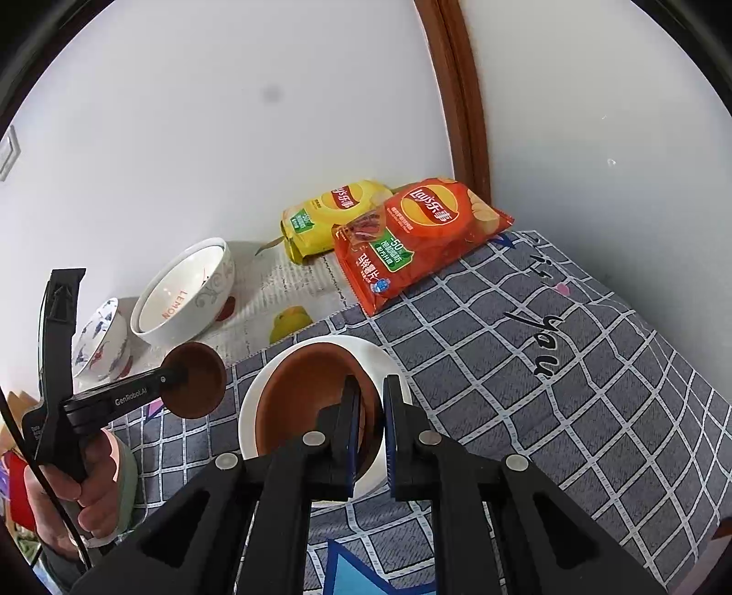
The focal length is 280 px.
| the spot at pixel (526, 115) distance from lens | 30cm |
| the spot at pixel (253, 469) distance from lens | 7cm |
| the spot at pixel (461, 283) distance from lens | 29cm |
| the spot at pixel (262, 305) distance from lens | 35cm |
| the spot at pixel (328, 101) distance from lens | 35cm |
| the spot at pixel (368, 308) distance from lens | 27cm |
